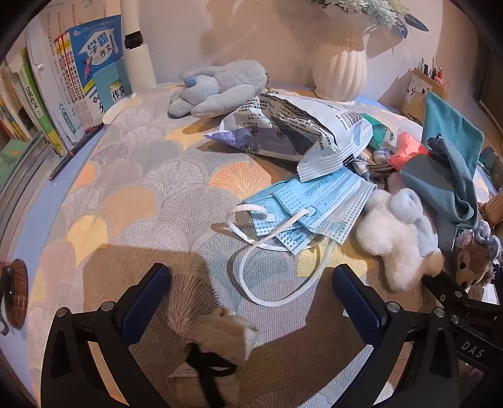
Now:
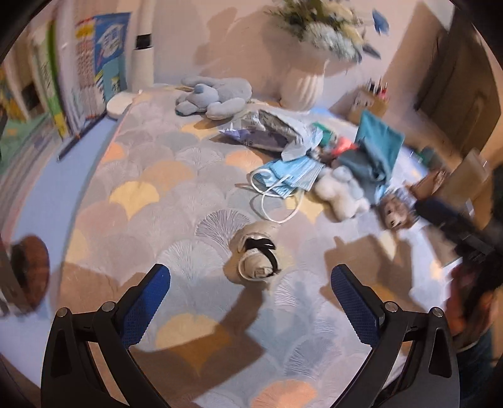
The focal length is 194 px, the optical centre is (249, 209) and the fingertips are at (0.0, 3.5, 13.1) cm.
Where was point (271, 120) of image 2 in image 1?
[280, 107]
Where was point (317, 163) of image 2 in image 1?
[365, 181]
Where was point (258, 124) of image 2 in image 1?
[259, 117]
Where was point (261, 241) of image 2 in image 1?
[206, 359]
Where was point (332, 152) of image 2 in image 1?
[389, 160]
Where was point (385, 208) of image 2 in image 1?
[458, 260]
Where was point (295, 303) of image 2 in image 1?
out of view
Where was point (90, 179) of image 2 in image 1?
[59, 209]
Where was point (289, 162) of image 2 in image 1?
[312, 182]
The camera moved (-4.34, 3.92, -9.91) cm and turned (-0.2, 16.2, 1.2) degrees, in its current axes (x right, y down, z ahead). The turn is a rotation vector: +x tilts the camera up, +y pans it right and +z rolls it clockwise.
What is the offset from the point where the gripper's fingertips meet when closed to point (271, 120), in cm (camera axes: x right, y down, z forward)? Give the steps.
Same point in image 1: (280, 107)
Lens distortion: large, but it has little effect on this depth
With the camera's turn undone = (280, 107) rotated by (0.2, -16.2, -1.2) degrees = (223, 106)
Parallax in x = 223 − 271 = -48 px
Pixels from centre = 223 − 249 = -26 px
Depth = (focal length × move right − pixels from centre × move ahead) ÷ parallax = (194 × (-4.34) − (-26) × (-9.91)) ÷ (-48) = (-841.96 − 257.66) ÷ (-48) = -1099.62 ÷ (-48) = 22.9 cm
Right of the camera ≈ 2.9 cm
Down from the camera ≈ -11.5 cm
From the fingertips = (right, down, depth) − fingertips = (2.9, -11.5, 22.9) − (0.0, 3.5, 13.1) = (2.9, -15.0, 9.8) cm
Between the fingers? no
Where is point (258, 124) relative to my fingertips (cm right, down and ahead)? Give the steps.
Same point in image 1: (259, 117)
Lens distortion: small
With the camera's turn undone = (259, 117) rotated by (0.2, -16.2, -1.2) degrees = (201, 114)
Parallax in x = 201 − 258 = -57 px
Pixels from centre = 201 − 249 = -48 px
Depth = (focal length × move right − pixels from centre × move ahead) ÷ parallax = (194 × (-4.34) − (-48) × (-9.91)) ÷ (-57) = (-841.96 − 475.68) ÷ (-57) = -1317.64 ÷ (-57) = 23.1 cm
Right of the camera ≈ 1.1 cm
Down from the camera ≈ -11.0 cm
From the fingertips = (right, down, depth) − fingertips = (1.1, -11.0, 23.1) − (0.0, 3.5, 13.1) = (1.1, -14.5, 10.0) cm
Between the fingers? no
